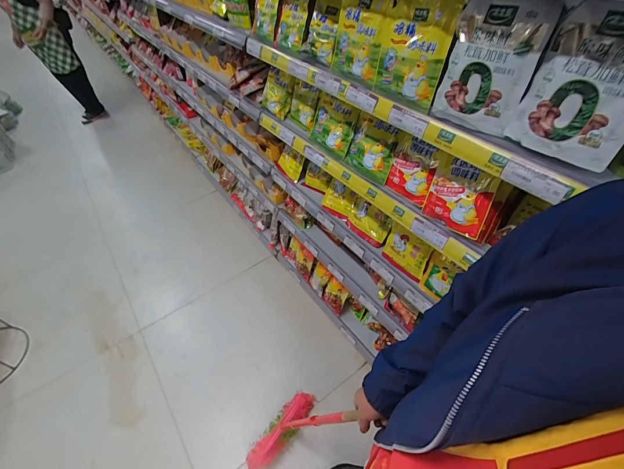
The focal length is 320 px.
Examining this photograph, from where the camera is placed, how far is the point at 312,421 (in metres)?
0.838

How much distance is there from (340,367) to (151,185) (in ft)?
5.776

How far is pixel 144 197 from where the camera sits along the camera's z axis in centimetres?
220.9

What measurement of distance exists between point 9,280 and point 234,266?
1.194 m

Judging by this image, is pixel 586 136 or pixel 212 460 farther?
pixel 212 460

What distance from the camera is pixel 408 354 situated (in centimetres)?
49.7

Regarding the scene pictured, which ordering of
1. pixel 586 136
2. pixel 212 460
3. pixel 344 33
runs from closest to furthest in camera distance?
pixel 586 136, pixel 344 33, pixel 212 460

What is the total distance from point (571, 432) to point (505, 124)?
0.482 metres

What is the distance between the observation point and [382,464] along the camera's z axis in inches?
15.96

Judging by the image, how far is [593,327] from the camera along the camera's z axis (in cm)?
18.2

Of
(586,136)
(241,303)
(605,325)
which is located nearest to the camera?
(605,325)

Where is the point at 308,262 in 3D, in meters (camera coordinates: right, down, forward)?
(-0.017, 0.126, 1.471)

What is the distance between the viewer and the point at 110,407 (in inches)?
51.08

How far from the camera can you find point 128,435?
1.233 m

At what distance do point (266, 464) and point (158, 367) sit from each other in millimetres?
601

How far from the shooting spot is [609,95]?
1.343 feet

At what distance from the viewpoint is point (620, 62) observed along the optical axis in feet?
1.298

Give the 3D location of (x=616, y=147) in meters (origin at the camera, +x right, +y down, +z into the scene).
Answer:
(0.396, -0.114, 0.420)

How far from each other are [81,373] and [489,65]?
177.6 cm

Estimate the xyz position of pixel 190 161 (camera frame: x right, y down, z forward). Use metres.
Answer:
(-0.835, -0.504, 2.218)

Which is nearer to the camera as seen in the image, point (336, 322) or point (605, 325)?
point (605, 325)

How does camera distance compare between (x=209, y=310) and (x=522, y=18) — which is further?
(x=209, y=310)

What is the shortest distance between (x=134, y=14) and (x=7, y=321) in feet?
5.783
